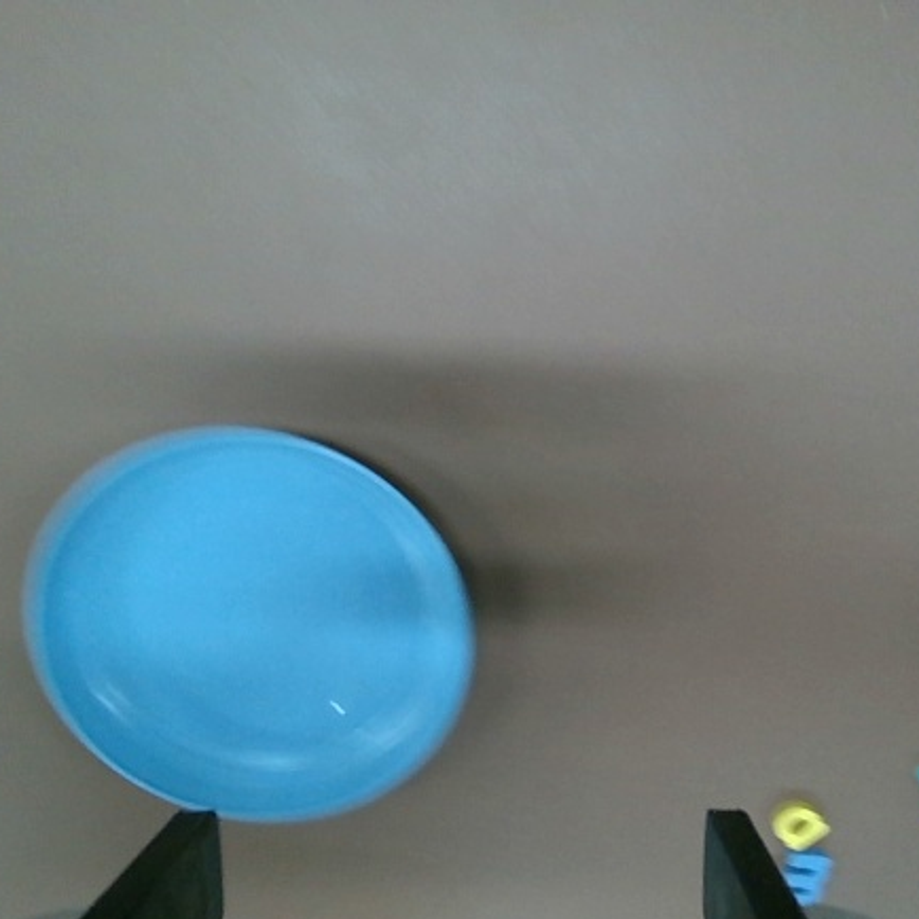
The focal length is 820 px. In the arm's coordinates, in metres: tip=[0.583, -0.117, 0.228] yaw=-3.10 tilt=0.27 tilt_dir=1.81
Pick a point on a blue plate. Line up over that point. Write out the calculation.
Blue plate: at (248, 615)
Spot straight below the gripper: (465, 477)
Error right in the image ≈ -0.107 m
Error up in the image ≈ -0.062 m
Image right, in the arm's axes = (cos(yaw), sin(yaw)) = (cos(-3.10), sin(-3.10)) = (-0.999, -0.042)
Image up, in the arm's axes = (-sin(yaw), cos(yaw)) = (0.042, -0.999)
Move = error right × image right + error up × image up = -0.107 × (-0.999, -0.042) + (-0.062) × (0.042, -0.999) = (0.104, 0.066) m
New position = tip + move = (0.583, -0.117) + (0.104, 0.066) = (0.687, -0.051) m
Length of the move = √(0.104² + 0.066²) = 0.123 m
Already lined up (within 0.02 m)? 0.123 ≥ 0.02, so no
